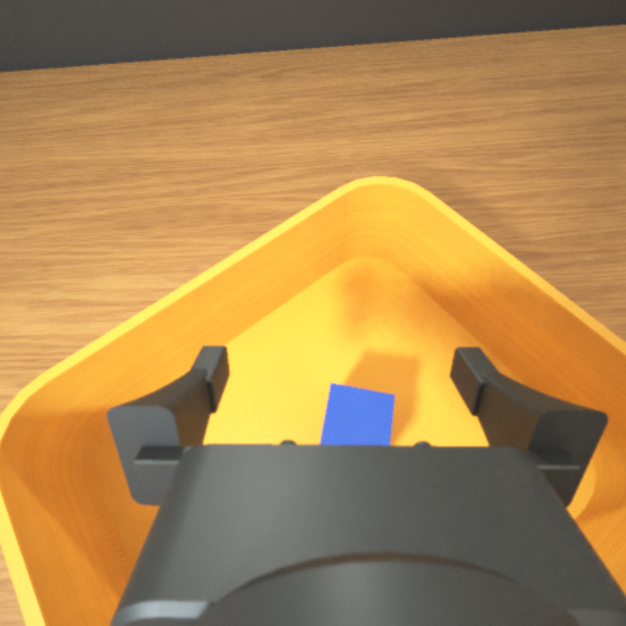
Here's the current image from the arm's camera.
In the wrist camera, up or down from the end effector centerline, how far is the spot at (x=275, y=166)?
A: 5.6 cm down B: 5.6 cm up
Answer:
B
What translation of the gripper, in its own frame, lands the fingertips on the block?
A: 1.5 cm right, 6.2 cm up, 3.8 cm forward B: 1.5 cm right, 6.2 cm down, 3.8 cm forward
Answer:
B
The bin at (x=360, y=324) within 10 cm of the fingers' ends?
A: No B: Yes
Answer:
A
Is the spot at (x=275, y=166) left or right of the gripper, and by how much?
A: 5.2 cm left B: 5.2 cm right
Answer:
A
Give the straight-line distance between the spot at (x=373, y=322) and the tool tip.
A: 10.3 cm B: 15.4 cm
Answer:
B
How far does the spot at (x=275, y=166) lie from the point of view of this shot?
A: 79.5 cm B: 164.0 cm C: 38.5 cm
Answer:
C
